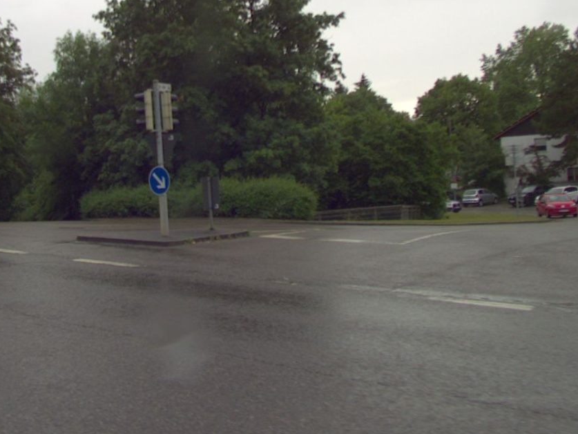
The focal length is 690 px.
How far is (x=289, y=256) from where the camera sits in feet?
41.6

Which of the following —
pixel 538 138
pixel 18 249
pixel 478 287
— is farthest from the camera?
pixel 538 138

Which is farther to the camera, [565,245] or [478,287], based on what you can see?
[565,245]

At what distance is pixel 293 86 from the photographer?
101 feet

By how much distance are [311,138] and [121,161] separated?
818 centimetres

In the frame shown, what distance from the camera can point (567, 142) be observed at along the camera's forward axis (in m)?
65.9

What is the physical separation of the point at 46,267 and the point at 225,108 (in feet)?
65.9

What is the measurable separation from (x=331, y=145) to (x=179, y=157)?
7.01m

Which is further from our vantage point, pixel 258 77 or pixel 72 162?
pixel 72 162

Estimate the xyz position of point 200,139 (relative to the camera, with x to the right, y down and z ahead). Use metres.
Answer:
(-3.96, -3.35, 30.88)

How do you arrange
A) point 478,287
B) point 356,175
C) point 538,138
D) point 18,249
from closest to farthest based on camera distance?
point 478,287 < point 18,249 < point 356,175 < point 538,138

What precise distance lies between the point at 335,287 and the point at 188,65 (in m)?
23.0

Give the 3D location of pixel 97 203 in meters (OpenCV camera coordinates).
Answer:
(-8.50, -0.52, 29.94)

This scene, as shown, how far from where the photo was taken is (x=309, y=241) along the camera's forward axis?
15.9 meters

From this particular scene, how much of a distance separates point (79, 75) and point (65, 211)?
1711 centimetres

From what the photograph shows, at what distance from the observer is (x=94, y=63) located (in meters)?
37.1

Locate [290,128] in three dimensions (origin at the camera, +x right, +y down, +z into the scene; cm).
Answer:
(3, -380, 3089)

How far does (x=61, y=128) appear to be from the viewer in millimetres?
36771

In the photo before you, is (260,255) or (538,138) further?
(538,138)

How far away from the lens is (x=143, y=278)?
33.3 ft

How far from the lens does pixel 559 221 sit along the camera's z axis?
4571 cm

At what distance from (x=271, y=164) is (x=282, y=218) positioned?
2970 millimetres

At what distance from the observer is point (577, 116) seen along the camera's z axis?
64.2 meters
